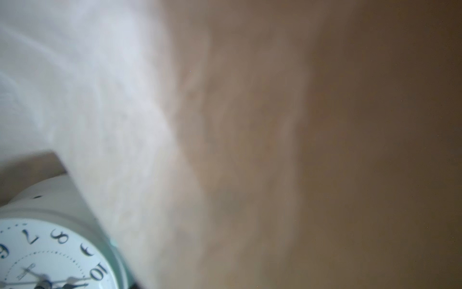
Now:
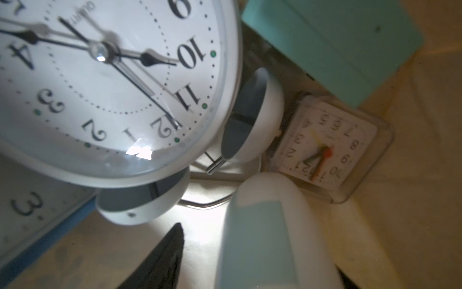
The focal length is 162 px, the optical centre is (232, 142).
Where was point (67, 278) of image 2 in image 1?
out of view
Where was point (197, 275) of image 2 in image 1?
out of view
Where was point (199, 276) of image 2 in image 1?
out of view
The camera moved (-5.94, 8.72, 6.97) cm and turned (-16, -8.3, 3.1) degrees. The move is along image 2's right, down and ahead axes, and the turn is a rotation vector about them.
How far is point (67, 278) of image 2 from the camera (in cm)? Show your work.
In image 1: out of view, so can't triangulate
Depth ≈ 14.5 cm
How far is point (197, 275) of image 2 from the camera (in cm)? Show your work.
In image 1: out of view, so can't triangulate
Depth ≈ 15.0 cm
